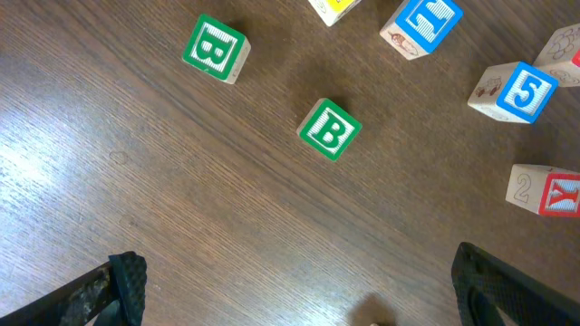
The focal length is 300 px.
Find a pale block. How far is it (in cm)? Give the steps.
Location: (545, 186)
Opposite edges: (542, 214), (546, 166)
Size in the image = √((546 − 542)² + (214 − 166)²) = 48 px
True size ≈ 3.3 cm
Depth = focal length × true size / size in the image = 300 × 3.3 / 48 = 20.6 cm
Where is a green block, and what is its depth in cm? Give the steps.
Location: (329, 128)
Opposite edges: (309, 114), (349, 144)
Size in the image = √((349 − 309)² + (144 − 114)²) = 50 px
True size ≈ 3.2 cm
Depth = focal length × true size / size in the image = 300 × 3.2 / 50 = 19.2 cm
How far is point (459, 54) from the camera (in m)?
0.21
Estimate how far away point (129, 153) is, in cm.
22.1
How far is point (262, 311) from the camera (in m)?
0.25
